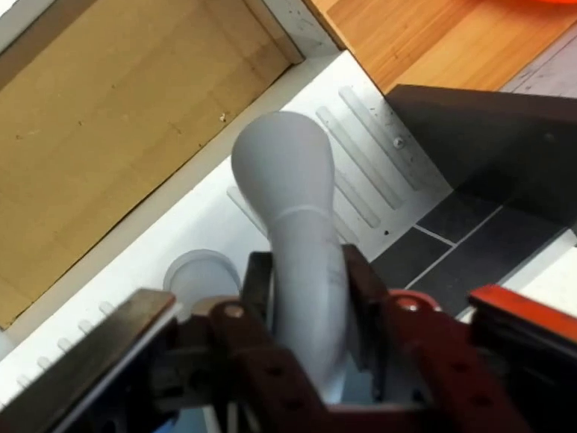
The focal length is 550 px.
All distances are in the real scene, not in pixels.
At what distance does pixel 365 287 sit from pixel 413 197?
0.226m

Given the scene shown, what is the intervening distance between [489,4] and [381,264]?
16.8cm

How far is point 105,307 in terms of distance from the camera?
0.341 m

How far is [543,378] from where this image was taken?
0.123m

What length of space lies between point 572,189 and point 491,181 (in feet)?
0.206

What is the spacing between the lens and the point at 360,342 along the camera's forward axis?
0.148 m

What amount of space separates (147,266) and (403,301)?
0.774 feet

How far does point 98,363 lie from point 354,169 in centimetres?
27.1

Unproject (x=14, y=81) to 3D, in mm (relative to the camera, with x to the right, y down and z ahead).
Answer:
(-197, -98, 374)

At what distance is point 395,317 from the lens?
12.6cm

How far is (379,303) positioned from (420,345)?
28 mm

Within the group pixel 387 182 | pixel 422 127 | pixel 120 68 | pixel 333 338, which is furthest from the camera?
pixel 120 68

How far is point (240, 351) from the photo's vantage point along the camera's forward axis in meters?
0.105

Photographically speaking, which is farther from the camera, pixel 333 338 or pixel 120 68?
pixel 120 68

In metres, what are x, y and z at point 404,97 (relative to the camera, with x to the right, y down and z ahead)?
(0.065, -0.068, 0.327)

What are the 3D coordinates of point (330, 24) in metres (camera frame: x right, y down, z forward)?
(0.024, -0.113, 0.330)

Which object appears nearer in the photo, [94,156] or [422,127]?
[422,127]

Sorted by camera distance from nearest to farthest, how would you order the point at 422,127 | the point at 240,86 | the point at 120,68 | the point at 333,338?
the point at 333,338
the point at 422,127
the point at 120,68
the point at 240,86

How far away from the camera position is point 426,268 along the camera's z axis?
12.84 inches

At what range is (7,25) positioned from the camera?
0.328m

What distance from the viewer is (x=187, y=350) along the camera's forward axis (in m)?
0.120

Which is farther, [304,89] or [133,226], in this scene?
[133,226]

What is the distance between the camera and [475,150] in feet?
0.975
